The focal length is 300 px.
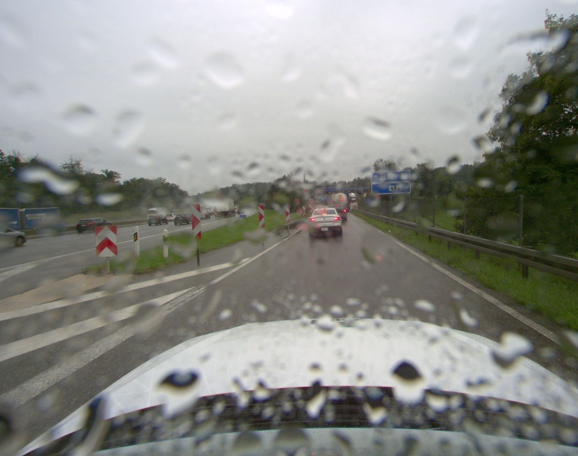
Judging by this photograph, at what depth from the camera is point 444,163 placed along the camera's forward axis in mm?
29554

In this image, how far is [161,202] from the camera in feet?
28.6

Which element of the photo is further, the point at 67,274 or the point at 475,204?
the point at 475,204

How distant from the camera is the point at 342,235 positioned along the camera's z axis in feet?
47.4

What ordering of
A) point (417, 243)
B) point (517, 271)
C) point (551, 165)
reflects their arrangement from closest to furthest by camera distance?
point (517, 271) < point (551, 165) < point (417, 243)

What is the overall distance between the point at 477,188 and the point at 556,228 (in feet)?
9.33

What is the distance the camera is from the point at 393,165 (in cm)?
5086

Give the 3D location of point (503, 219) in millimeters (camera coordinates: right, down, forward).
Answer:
(6125, -231, 7645)

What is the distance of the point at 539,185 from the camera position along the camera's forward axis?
7105 mm

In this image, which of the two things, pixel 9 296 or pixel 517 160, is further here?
pixel 517 160

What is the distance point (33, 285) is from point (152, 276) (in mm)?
2185

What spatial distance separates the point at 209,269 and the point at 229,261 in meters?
0.85

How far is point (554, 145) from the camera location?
8130mm

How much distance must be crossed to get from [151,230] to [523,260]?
839 cm

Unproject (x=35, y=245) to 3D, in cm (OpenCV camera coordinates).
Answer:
(-547, 34, 744)

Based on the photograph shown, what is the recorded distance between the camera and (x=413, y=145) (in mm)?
30928

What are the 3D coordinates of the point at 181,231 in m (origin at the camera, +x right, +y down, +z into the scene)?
(-2.93, 0.07, 8.90)

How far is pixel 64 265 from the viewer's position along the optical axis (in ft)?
25.2

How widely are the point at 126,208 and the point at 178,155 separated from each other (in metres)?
1.88

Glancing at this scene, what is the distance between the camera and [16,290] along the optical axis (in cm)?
675

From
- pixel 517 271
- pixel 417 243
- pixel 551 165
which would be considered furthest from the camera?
pixel 417 243

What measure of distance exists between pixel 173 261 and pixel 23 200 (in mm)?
102294

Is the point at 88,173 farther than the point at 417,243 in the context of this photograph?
No
